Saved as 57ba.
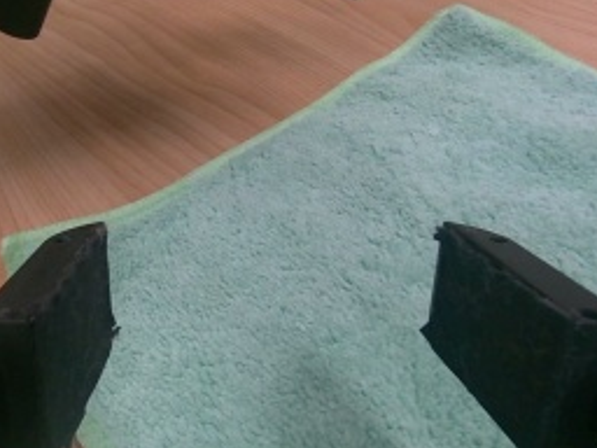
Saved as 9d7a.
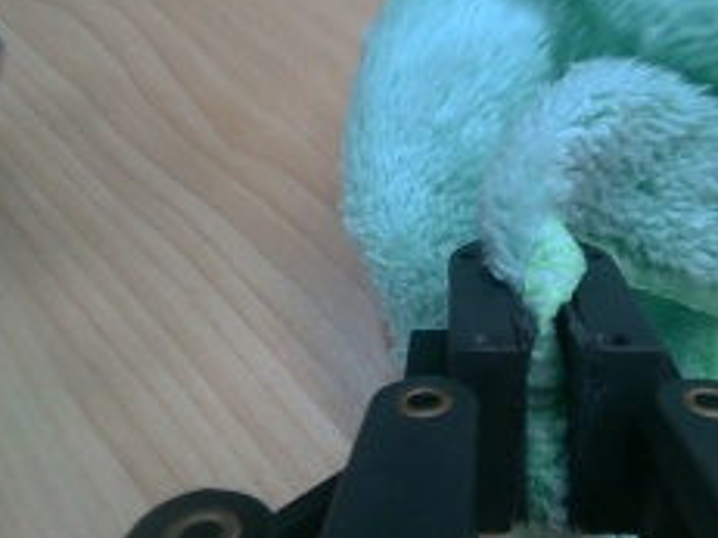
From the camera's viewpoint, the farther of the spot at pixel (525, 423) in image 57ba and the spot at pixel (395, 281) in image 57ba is the spot at pixel (395, 281) in image 57ba.
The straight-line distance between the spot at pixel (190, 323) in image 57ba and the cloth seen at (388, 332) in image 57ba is 2.5 in.
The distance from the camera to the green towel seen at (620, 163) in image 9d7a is 4.0 in.
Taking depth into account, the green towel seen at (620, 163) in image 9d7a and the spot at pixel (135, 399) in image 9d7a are 4.5 in apart.
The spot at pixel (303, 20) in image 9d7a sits 9.4 in from the camera.
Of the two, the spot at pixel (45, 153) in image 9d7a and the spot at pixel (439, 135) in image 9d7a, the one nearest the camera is the spot at pixel (439, 135) in image 9d7a.
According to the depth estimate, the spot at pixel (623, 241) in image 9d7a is 4.2 in from the camera.
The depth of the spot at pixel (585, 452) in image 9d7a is 2.9 in.
